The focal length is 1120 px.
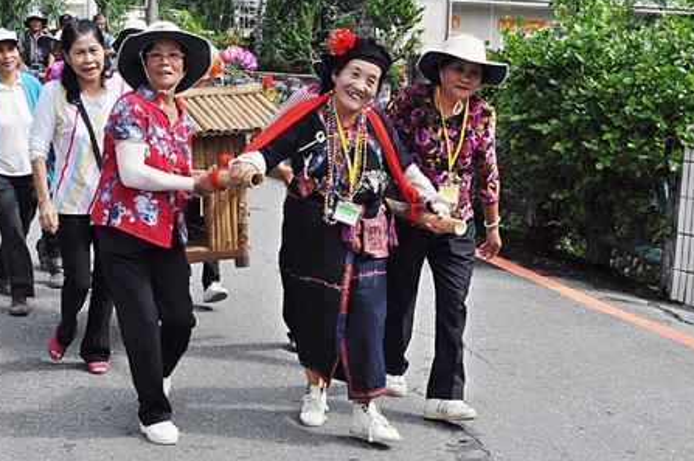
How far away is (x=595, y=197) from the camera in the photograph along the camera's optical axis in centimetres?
791

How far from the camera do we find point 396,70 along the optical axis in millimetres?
21733

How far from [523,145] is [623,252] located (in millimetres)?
1043

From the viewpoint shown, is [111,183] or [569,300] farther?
[569,300]

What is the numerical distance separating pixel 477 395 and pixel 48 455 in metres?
2.03

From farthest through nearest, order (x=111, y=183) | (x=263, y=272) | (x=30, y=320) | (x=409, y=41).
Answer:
(x=409, y=41)
(x=263, y=272)
(x=30, y=320)
(x=111, y=183)

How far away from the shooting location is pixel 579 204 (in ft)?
26.1

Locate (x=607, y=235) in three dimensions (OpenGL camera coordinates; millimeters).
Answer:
(1848, -34, -8043)

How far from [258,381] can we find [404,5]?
2511 cm

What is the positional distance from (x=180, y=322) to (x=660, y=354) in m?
2.71

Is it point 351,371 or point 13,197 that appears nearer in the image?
point 351,371

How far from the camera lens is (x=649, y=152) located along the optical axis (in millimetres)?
7182

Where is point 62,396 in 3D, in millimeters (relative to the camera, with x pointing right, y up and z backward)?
(-1283, -750, -5022)

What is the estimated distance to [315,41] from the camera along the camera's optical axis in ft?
115

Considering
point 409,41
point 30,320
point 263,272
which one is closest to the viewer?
point 30,320

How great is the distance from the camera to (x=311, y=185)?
437 cm

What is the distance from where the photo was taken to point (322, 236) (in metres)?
4.40

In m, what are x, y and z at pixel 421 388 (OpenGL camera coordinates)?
(0.36, -0.76, -5.40)

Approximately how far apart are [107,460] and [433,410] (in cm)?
142

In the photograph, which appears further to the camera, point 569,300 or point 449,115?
point 569,300

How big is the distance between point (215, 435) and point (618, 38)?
15.3ft

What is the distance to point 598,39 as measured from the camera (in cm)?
784

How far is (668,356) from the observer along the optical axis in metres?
5.91
